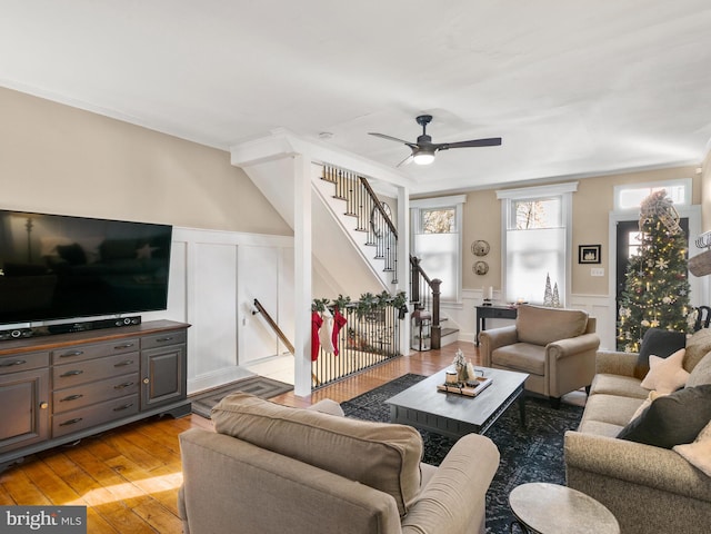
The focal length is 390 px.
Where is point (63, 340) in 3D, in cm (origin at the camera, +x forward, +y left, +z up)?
(296, 222, -56)

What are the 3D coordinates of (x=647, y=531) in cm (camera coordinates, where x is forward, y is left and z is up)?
(176, -132, -120)

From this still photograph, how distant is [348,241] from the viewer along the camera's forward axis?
5.57 m

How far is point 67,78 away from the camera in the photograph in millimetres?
2980

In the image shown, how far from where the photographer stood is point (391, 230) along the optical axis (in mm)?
6445

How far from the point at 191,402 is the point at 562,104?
454cm

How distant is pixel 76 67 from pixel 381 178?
363 cm

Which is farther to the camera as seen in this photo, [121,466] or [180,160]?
[180,160]

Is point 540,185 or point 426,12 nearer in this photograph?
point 426,12

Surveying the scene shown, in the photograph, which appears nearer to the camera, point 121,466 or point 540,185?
point 121,466

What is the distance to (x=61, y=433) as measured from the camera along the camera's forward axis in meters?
2.91

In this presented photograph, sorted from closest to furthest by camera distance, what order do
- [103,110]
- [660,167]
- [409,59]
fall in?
[409,59], [103,110], [660,167]

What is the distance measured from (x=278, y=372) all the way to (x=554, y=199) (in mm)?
5156

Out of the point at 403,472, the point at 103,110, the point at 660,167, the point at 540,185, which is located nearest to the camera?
the point at 403,472

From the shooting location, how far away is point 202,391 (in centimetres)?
437

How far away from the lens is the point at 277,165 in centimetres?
464

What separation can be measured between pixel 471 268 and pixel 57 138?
619cm

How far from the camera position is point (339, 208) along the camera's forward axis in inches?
208

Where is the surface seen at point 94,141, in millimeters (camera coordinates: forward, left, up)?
(3594, 2413, 1158)

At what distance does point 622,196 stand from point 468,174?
89.4 inches

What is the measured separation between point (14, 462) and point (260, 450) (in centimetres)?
263

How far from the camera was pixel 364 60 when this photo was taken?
8.80ft

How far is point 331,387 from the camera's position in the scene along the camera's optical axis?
4.52m
